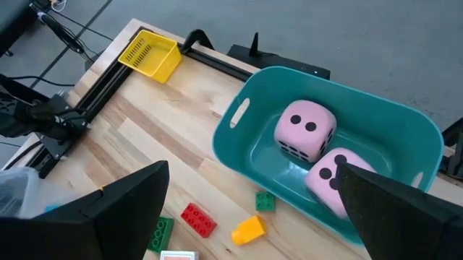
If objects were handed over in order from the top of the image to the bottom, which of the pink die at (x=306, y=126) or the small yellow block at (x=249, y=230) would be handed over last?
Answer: The small yellow block
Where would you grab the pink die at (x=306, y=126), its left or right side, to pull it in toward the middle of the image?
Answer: Left
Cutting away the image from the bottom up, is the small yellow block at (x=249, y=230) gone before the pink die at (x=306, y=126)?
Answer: Yes
